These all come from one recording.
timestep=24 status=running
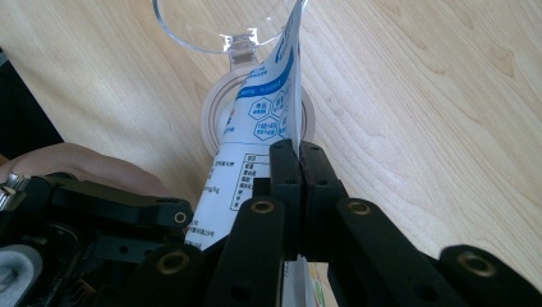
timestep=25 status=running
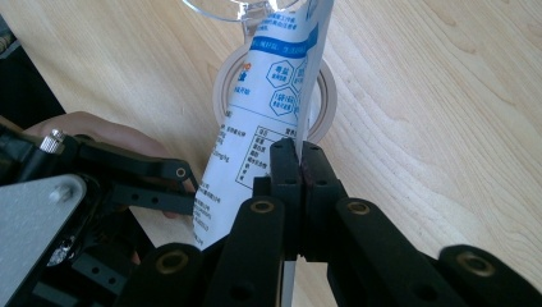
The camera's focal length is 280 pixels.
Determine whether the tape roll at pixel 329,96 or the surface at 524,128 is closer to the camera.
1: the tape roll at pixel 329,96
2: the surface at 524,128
1
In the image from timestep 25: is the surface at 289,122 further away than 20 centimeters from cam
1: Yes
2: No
2
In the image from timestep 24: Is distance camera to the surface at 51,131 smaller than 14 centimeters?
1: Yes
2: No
2
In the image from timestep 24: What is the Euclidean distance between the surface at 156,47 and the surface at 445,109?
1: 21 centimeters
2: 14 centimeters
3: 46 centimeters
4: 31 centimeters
4
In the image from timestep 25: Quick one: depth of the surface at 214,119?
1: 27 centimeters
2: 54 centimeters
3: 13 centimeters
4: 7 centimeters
1
